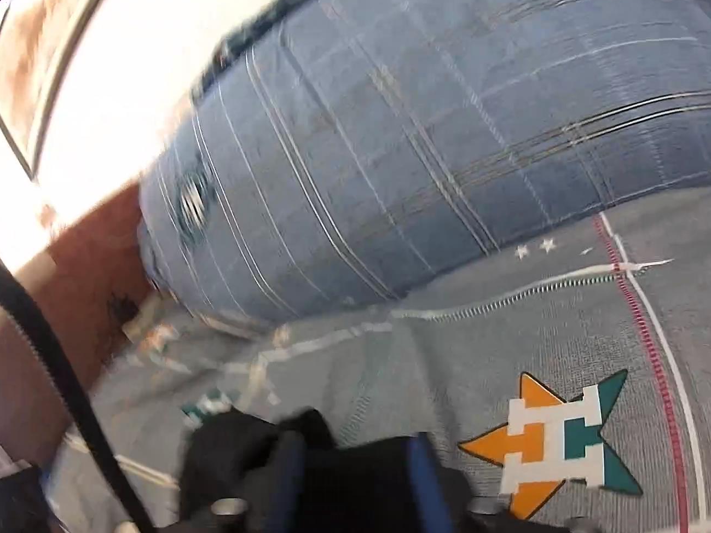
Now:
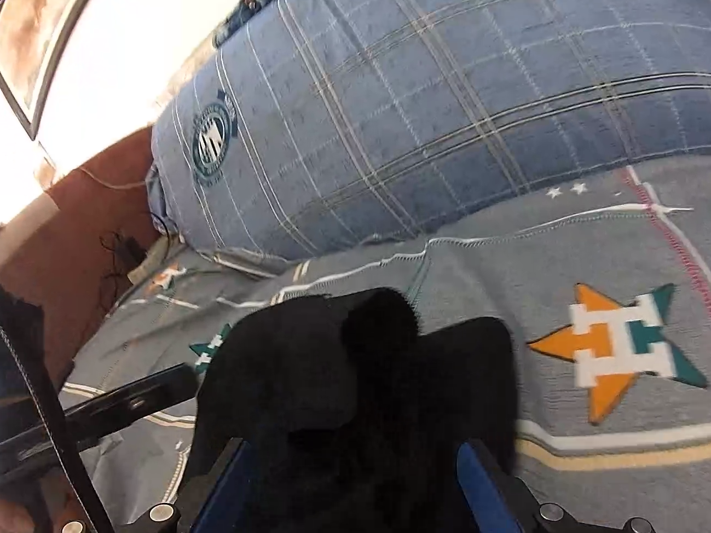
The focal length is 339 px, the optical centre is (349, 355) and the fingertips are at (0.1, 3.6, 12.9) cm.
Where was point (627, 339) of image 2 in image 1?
[562, 441]
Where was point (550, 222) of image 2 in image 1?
[511, 293]
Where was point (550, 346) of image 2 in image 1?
[482, 447]
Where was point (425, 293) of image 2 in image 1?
[380, 377]
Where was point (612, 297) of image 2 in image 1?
[555, 391]
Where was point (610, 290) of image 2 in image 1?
[556, 382]
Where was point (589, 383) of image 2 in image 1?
[512, 491]
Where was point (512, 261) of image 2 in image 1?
[464, 343]
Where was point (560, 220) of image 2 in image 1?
[521, 290]
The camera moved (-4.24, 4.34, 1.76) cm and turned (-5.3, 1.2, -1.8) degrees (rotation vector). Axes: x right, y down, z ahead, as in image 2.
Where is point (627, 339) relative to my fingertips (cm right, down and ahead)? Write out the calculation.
Match in image 1: (562, 441)
Lens distortion: too large to triangulate
Depth ≈ 13.7 cm
Right of the camera ≈ 15.0 cm
Down from the camera ≈ -0.9 cm
From the fingertips = (right, down, depth) - fingertips = (15.0, -0.9, 13.7) - (0.1, 3.6, 12.9) = (14.9, -4.5, 0.8) cm
Would closing now pinch that exact spot? no
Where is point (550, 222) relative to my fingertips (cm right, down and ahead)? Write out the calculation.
Match in image 1: (511, 293)
Lens distortion: too large to triangulate
Depth ≈ 24.4 cm
Right of the camera ≈ 17.7 cm
Down from the camera ≈ -11.7 cm
From the fingertips = (right, down, depth) - fingertips = (17.7, -11.7, 24.4) - (0.1, 3.6, 12.9) = (17.6, -15.3, 11.5) cm
Would closing now pinch that exact spot? no
